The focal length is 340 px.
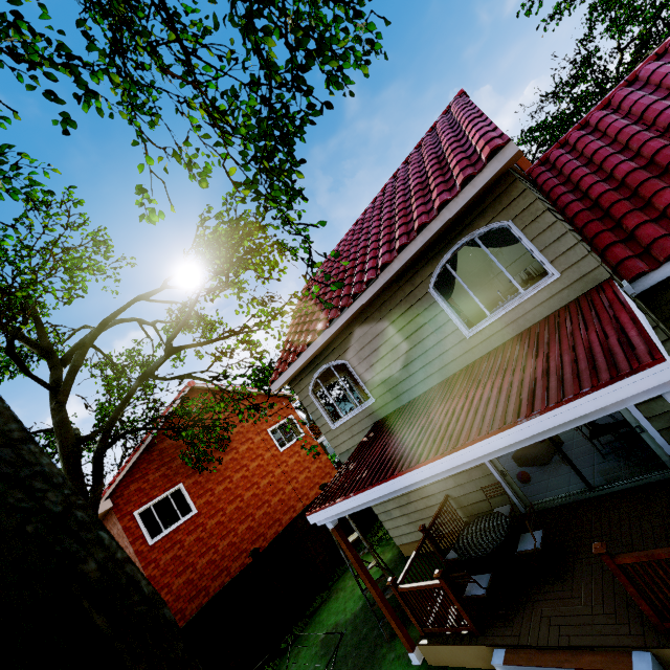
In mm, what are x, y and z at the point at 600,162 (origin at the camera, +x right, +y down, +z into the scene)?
(5669, -3679, 7156)

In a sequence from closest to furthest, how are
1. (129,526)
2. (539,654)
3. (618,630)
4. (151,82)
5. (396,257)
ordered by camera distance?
1. (618,630)
2. (539,654)
3. (151,82)
4. (396,257)
5. (129,526)

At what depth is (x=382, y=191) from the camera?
447 inches

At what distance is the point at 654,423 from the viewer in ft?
18.2

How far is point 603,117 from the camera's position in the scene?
7.60 metres

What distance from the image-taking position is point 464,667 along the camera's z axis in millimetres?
5359

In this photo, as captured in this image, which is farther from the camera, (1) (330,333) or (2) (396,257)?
(1) (330,333)

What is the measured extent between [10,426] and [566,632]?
6.44 metres

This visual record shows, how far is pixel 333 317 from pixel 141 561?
39.7 feet

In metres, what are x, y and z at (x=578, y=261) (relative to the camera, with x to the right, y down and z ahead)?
(4.09, -1.24, 5.62)

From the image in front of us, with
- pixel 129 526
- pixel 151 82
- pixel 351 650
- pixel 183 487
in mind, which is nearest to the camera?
pixel 151 82

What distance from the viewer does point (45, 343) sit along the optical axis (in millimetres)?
12609

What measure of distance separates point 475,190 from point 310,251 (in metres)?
3.18

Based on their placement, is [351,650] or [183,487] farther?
[183,487]

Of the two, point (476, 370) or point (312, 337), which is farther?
point (312, 337)

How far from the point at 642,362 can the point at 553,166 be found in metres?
7.43

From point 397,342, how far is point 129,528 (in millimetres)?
12702

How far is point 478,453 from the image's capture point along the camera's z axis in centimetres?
410

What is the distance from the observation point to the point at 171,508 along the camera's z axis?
554 inches

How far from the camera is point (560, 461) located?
8102 mm

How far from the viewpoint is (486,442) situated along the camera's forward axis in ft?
13.1

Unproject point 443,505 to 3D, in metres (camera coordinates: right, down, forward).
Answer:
(2.57, 4.04, 7.96)

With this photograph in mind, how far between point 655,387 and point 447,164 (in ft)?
19.2
